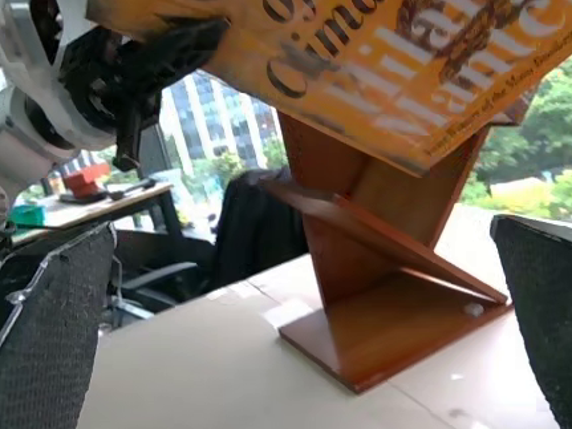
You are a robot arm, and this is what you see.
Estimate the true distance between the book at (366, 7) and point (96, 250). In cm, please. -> Best guess: 22.7 centimeters.
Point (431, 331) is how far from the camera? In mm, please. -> Its depth is about 528 millimeters.
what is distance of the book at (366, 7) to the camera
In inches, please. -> The camera is 10.7 inches from the book at (366, 7).
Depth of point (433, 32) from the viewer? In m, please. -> It's roughly 0.282 meters from the lens.
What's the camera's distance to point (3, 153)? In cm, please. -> 31.8 centimeters from the camera.
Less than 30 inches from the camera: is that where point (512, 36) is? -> yes
